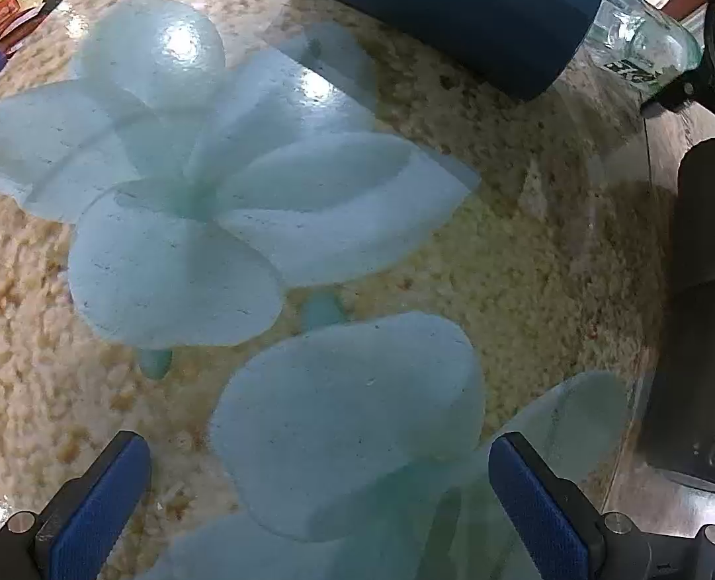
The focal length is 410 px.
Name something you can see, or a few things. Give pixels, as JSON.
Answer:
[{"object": "cup", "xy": [641, 46]}]

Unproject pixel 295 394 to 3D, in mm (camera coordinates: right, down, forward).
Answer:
(-18, 30, 114)

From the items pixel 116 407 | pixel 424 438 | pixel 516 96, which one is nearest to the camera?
pixel 116 407

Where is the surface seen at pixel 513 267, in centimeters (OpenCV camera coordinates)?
(5.8, -0.9, 14.3)

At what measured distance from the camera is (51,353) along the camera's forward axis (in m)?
0.095

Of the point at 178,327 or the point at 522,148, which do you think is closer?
the point at 178,327

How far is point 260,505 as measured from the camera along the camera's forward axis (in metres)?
0.105

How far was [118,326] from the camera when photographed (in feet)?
0.339

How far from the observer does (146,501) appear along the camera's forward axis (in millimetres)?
96

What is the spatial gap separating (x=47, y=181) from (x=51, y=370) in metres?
0.063

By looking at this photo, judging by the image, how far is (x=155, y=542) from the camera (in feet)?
0.307

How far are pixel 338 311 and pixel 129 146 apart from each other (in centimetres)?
8.9

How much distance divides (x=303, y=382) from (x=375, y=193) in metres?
0.065

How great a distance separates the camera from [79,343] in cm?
9.9

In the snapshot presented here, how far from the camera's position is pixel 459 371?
12.9 cm

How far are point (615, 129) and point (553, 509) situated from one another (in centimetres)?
20.7

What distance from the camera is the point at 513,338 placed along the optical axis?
138mm

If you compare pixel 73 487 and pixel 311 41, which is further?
pixel 311 41
